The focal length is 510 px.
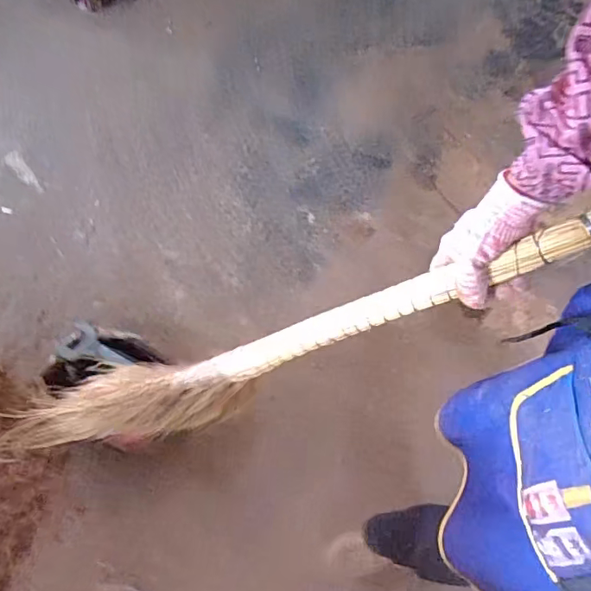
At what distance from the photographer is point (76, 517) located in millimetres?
1132

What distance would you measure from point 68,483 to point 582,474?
42.23 inches

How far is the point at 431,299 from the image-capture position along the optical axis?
1.814ft

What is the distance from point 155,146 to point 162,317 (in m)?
0.531

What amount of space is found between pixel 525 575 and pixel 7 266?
1324 mm

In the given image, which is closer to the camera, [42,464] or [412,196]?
[42,464]

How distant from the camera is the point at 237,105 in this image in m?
1.556

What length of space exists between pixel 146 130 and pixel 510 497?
4.402 ft

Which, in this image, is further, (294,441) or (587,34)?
(294,441)

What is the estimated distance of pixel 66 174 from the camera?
1430 mm

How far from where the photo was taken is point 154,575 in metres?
1.084

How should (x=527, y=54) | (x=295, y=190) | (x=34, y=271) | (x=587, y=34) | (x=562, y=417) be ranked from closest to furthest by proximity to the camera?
(x=587, y=34) < (x=562, y=417) < (x=34, y=271) < (x=295, y=190) < (x=527, y=54)

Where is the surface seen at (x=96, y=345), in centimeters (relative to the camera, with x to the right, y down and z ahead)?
(-47.0, 11.7, 122.3)

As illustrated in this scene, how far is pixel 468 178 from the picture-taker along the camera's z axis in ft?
5.050

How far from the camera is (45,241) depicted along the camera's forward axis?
53.99 inches

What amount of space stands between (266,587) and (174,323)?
633 mm

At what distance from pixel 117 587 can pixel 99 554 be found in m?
0.077

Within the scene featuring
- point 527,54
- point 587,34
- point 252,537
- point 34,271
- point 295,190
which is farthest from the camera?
point 527,54

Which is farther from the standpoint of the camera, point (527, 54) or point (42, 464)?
point (527, 54)

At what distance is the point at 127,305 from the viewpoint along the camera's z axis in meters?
1.328

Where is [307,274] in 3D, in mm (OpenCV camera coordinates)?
(33, -59, 1393)

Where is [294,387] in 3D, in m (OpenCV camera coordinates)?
(-0.002, 0.213, 1.186)

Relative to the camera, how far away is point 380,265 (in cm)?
139.9
